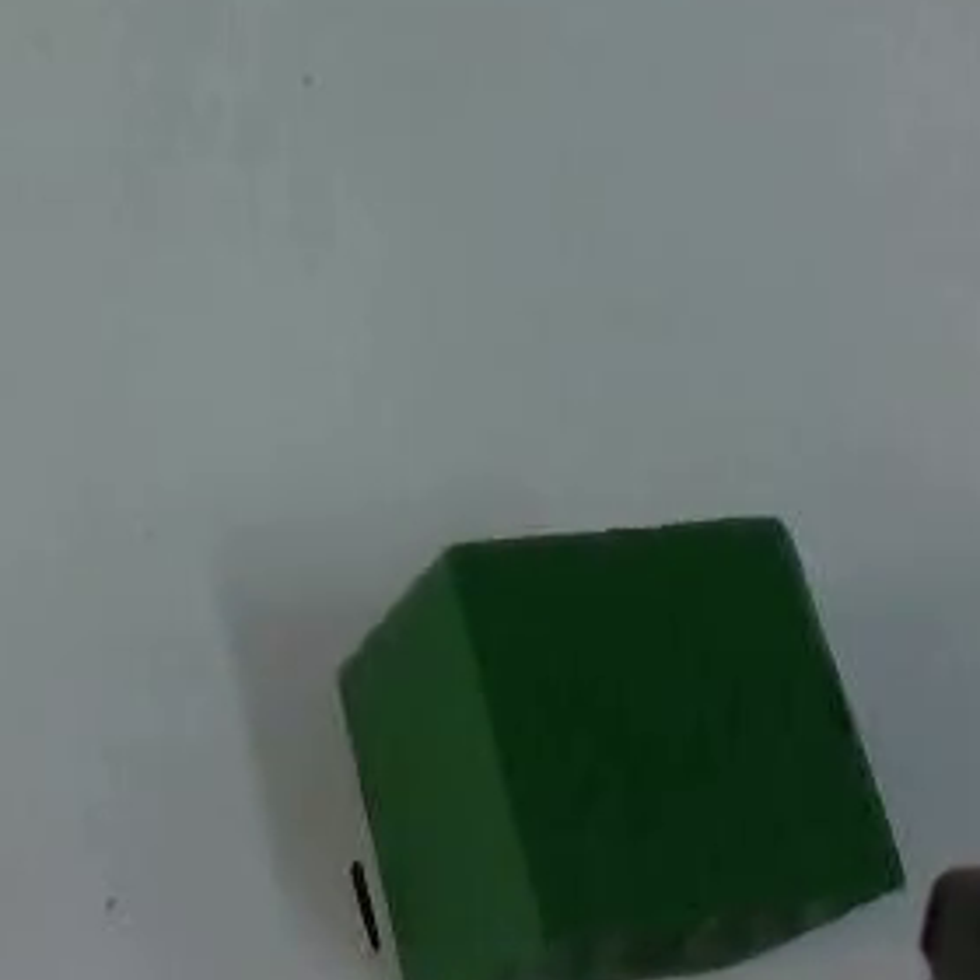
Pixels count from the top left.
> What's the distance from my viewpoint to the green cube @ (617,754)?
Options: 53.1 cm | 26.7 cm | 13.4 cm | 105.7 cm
26.7 cm
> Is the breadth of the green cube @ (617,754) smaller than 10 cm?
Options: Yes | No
Yes
